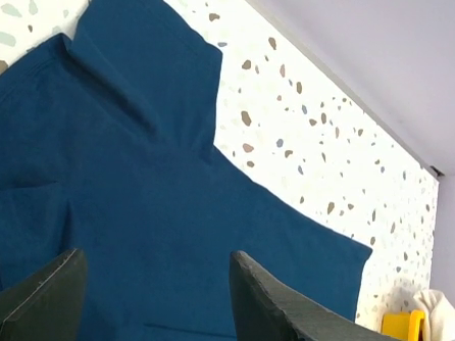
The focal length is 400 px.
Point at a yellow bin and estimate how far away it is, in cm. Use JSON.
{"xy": [403, 326], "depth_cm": 66.1}
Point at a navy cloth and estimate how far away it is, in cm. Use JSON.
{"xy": [86, 151], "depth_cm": 36.7}
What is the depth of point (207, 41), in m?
0.473
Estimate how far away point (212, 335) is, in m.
0.451
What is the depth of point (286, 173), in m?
0.551
